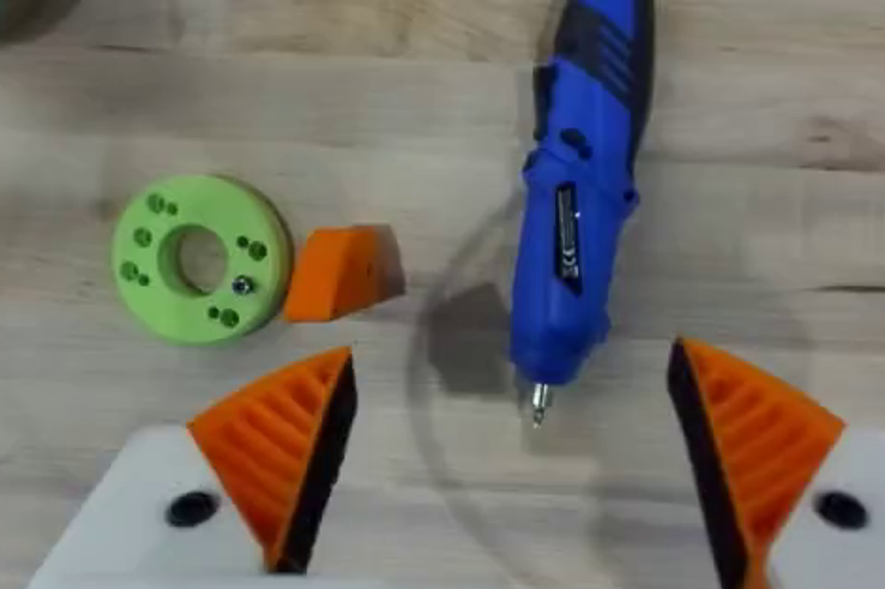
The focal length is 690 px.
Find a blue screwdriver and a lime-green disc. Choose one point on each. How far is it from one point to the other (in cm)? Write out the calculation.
Blue screwdriver: at (594, 78), depth ≈ 31.2 cm
Lime-green disc: at (193, 317), depth ≈ 35.6 cm
Offset in the image plane ≈ 22.8 cm
Depth offset = 35.6 - 31.2 = 4.4 cm
Distance = √(offset in the image plane² + depth offset²) = √(22.8² + 4.4²) = 23.2 cm
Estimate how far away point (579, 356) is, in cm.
32.9
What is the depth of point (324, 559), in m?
0.39
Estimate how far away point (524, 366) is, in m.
0.33
